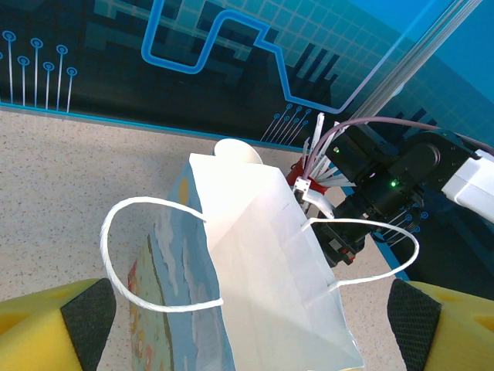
> Could the gripper sweep through the whole left half of the photo and hit the bag handle @ (165, 309)?
Yes
> If you push the bag handle @ (165, 309) sideways from its right side, as seen from the camera, does it move away from the gripper or toward the gripper?
Away from the gripper
